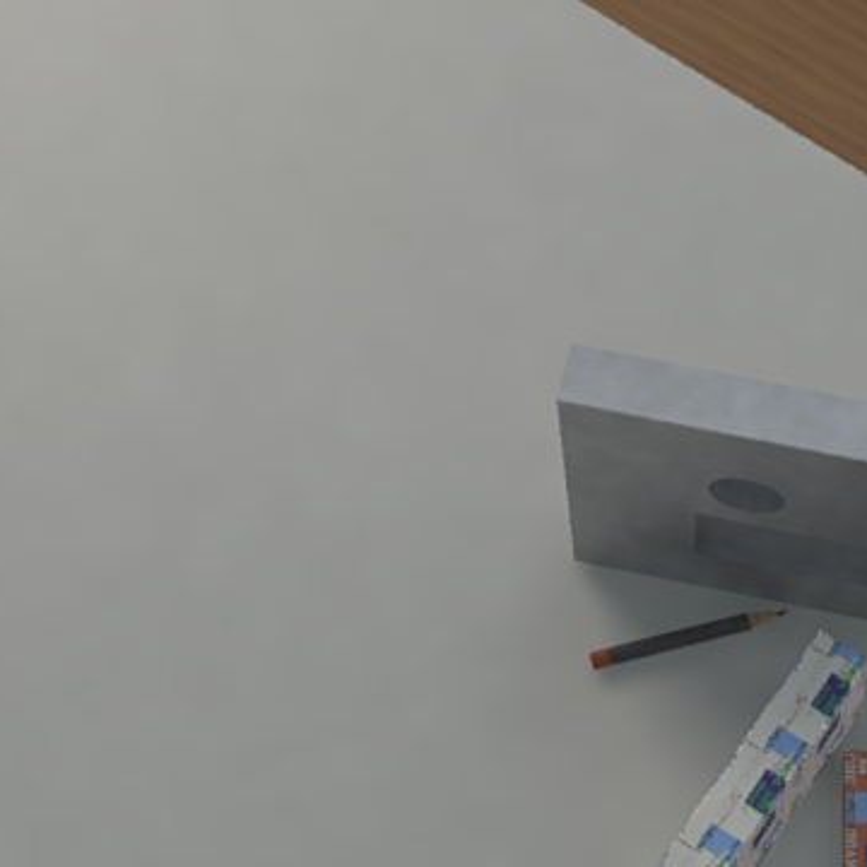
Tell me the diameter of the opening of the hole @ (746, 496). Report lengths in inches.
1.4
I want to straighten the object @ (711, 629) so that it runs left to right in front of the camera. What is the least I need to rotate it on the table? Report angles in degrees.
13
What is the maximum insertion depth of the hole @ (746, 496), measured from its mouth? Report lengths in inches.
0.3
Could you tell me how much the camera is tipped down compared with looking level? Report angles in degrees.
64
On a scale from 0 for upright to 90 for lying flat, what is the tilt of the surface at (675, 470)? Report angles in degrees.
0
